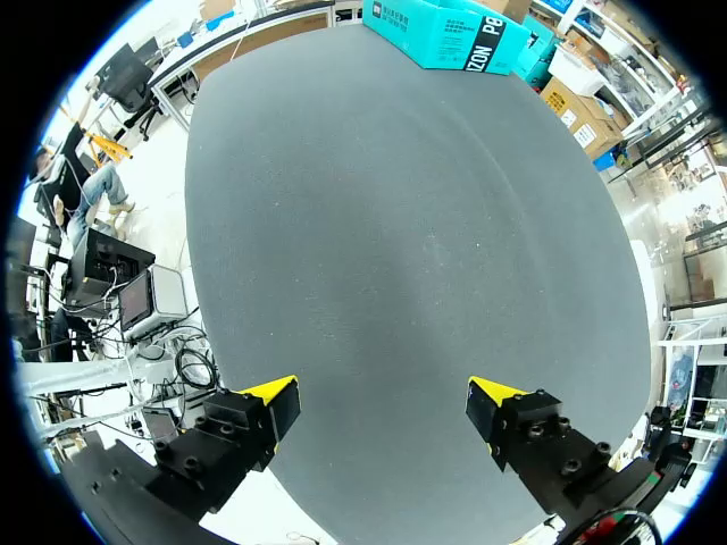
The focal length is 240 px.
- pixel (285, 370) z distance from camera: 21 centimetres
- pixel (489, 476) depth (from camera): 20 centimetres
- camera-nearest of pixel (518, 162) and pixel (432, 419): pixel (432, 419)
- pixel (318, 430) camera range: 20 centimetres
